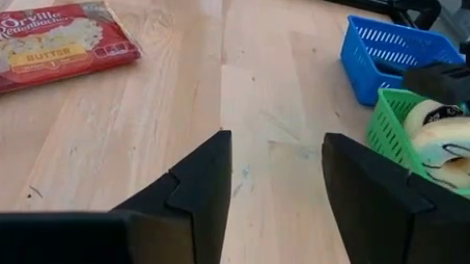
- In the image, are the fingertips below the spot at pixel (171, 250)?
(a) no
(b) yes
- (a)
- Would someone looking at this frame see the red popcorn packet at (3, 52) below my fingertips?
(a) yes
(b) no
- (b)
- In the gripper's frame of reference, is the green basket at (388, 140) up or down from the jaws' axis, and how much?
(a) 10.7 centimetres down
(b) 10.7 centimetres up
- (a)
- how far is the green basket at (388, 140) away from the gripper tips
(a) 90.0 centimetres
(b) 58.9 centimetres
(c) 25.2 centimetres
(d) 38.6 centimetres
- (c)
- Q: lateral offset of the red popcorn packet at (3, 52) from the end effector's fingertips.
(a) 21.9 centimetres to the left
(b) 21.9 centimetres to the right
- (a)
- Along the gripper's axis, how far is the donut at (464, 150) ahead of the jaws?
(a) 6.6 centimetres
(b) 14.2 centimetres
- (b)
